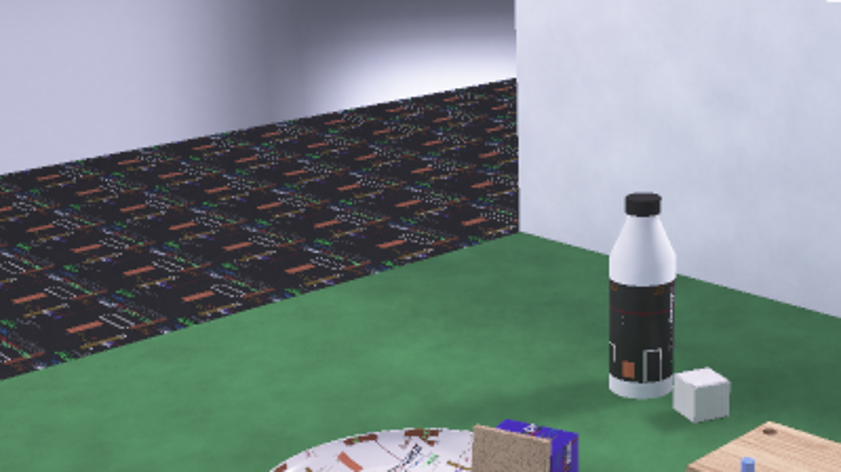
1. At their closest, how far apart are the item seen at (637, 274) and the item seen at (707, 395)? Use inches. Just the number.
1.1
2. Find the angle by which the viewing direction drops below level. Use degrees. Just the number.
16
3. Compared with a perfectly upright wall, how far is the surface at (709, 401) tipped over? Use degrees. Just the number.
0
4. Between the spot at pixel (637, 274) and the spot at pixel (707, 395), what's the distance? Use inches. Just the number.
4.5
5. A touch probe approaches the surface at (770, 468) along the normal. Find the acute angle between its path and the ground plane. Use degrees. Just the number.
90
